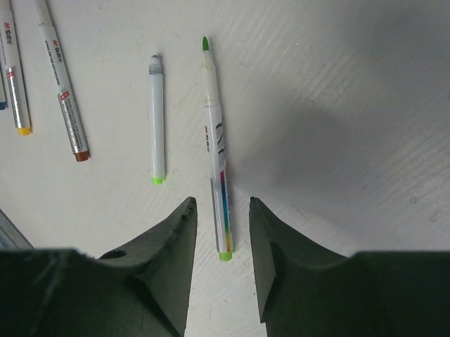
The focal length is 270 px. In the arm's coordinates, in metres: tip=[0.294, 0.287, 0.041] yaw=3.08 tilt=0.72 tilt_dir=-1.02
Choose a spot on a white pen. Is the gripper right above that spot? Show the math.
White pen: at (155, 69)
Going straight down, the gripper lands at: (240, 189)
Error right in the picture ≈ -0.053 m
Error up in the picture ≈ 0.070 m
Picture right, in the arm's axes = (cos(yaw), sin(yaw)) = (cos(3.08), sin(3.08)) = (-0.998, 0.062)
Picture up, in the arm's axes = (-sin(yaw), cos(yaw)) = (-0.062, -0.998)
Move = error right · picture right + error up · picture up = -0.053 · (-0.998, 0.062) + 0.070 · (-0.062, -0.998) = (0.049, -0.073) m
Target = tip + move = (0.294, 0.287) + (0.049, -0.073) = (0.343, 0.214) m
Distance to move = √(0.049² + (-0.073)²) = 0.088 m
Lined up (within 0.02 m)? 0.088 ≥ 0.02, so no
